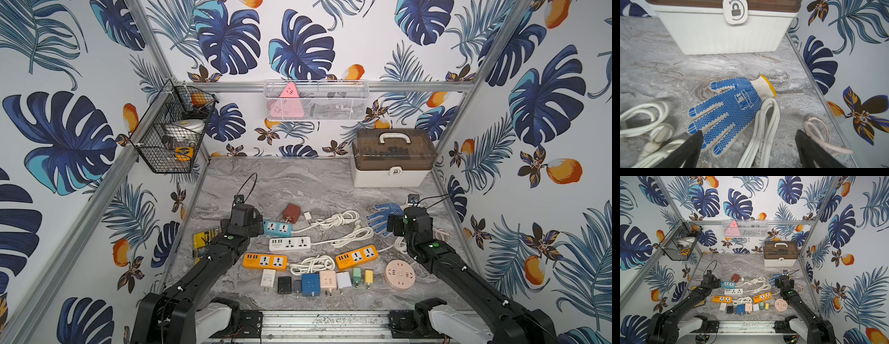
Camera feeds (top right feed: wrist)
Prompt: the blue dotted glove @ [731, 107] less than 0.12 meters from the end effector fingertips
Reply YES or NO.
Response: NO

